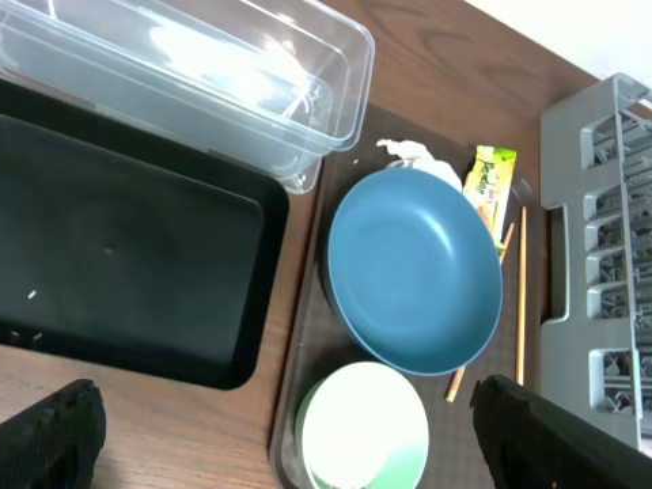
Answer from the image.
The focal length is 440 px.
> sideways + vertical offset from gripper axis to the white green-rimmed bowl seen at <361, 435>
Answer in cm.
6.9 cm right, then 25.5 cm down
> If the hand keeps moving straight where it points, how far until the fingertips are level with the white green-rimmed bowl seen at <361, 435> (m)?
0.209 m
